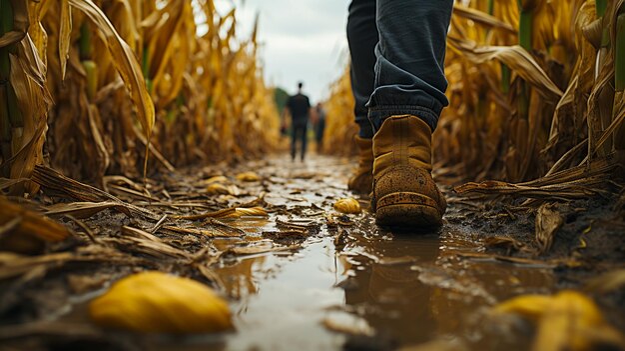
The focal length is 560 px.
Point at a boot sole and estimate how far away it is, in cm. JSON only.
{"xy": [407, 211], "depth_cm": 77.9}
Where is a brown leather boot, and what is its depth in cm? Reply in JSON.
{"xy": [405, 175], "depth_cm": 80.6}
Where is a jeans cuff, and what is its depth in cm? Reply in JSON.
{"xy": [403, 110], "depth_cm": 84.6}
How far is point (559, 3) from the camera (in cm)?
111.6
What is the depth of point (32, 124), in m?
0.780
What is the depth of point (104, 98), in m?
1.186
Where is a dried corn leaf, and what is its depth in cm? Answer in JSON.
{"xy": [511, 62], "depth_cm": 104.1}
